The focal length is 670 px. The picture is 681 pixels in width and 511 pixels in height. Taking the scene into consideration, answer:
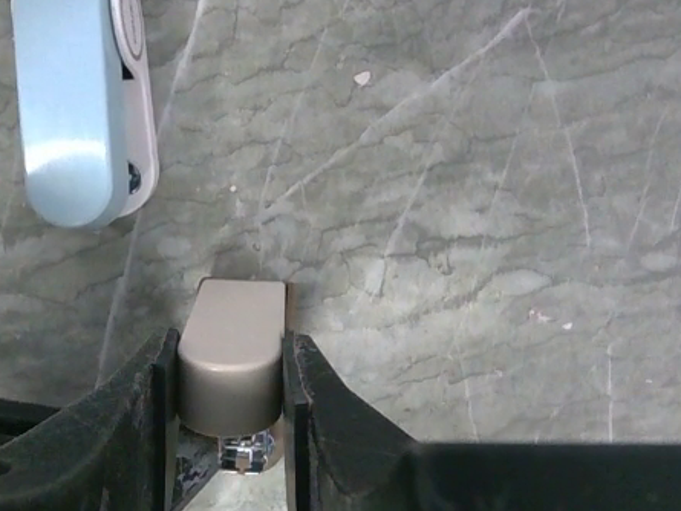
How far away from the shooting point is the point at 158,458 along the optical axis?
13.1 cm

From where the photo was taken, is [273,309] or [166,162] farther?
[166,162]

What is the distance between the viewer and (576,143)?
0.640 feet

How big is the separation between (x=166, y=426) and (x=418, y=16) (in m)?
0.126

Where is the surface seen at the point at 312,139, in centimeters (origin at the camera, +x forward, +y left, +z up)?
(19.2, 0.8, 3.3)

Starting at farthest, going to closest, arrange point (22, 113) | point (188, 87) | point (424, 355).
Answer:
point (424, 355)
point (188, 87)
point (22, 113)

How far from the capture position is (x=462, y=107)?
0.191 meters

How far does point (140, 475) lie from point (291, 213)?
10.1cm

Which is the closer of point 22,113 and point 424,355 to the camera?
point 22,113

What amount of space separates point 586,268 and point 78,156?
14.6cm

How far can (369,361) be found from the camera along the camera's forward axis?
0.686ft

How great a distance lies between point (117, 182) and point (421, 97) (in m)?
0.088

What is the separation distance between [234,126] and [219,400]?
0.090 metres

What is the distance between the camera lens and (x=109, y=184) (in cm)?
15.2

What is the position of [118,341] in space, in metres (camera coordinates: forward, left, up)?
(0.205, 0.071, -0.028)

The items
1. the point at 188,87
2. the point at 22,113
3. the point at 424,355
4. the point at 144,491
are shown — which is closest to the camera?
the point at 144,491

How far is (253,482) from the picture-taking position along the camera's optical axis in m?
0.218

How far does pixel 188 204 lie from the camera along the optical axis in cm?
19.5

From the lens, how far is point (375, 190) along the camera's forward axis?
0.644 ft

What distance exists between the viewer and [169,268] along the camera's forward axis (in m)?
0.199

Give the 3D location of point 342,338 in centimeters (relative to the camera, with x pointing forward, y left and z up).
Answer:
(20.7, 0.0, -2.6)

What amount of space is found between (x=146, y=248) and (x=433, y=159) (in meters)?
0.089

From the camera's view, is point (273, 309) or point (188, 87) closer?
point (273, 309)
